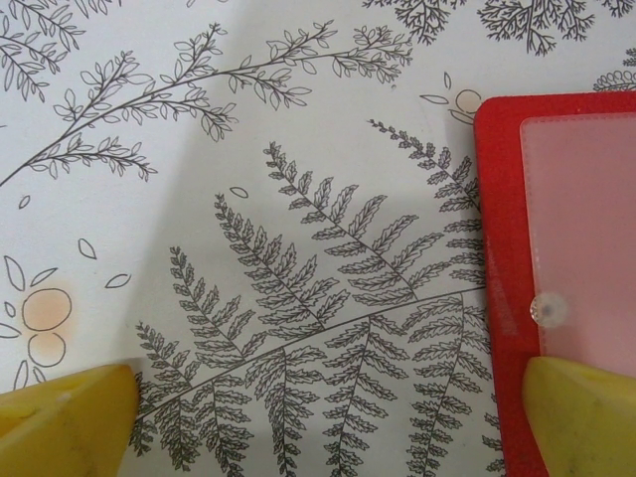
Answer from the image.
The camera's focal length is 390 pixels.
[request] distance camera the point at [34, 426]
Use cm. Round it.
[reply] 6 cm.
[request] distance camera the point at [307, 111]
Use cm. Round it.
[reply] 11 cm.
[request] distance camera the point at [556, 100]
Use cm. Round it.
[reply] 10 cm.
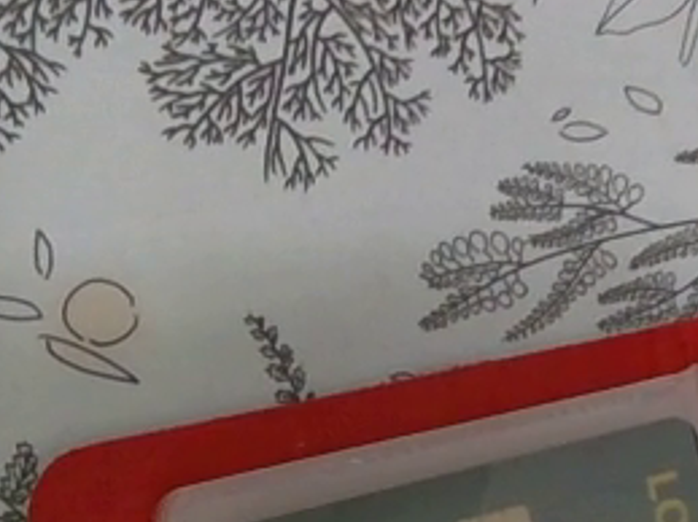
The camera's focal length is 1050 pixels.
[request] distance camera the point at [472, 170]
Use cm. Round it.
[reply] 13 cm.
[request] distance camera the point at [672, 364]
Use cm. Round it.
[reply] 12 cm.
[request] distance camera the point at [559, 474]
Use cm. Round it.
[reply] 11 cm.
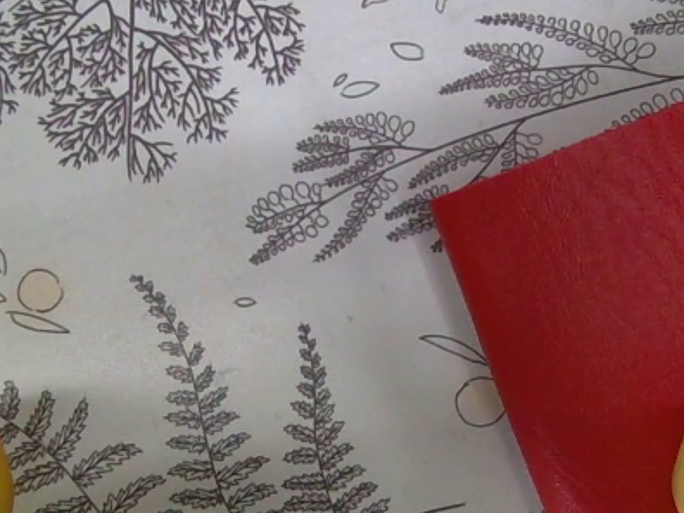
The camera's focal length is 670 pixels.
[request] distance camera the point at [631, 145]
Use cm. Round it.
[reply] 10 cm.
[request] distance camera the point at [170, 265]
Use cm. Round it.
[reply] 11 cm.
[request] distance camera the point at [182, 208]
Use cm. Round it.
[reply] 11 cm.
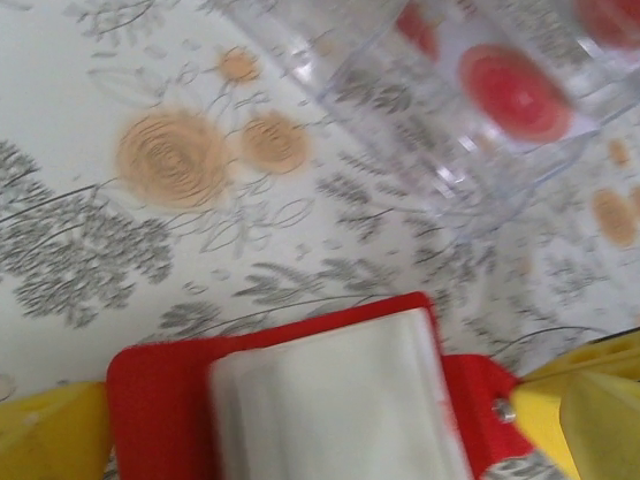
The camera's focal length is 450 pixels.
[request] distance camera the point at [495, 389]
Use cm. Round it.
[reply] 18 cm.
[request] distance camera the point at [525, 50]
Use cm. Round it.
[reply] 18 cm.
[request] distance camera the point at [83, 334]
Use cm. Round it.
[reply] 14 cm.
